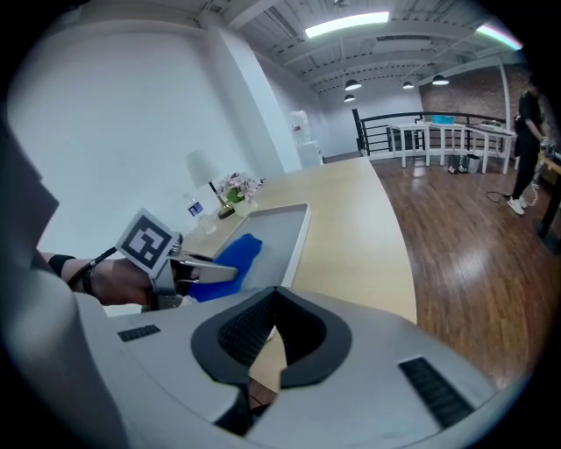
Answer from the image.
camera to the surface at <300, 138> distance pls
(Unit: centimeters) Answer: I'd estimate 168.5 centimeters.
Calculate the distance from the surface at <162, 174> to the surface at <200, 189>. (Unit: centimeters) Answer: roughly 27.9 centimeters
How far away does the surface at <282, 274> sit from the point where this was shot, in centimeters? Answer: The camera is 25.9 centimeters from the surface at <282, 274>.
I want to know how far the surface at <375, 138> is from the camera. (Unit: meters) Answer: It's about 2.947 meters away.
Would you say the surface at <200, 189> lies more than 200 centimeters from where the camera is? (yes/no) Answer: no
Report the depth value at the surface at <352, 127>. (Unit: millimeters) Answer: That's 3827 millimeters.
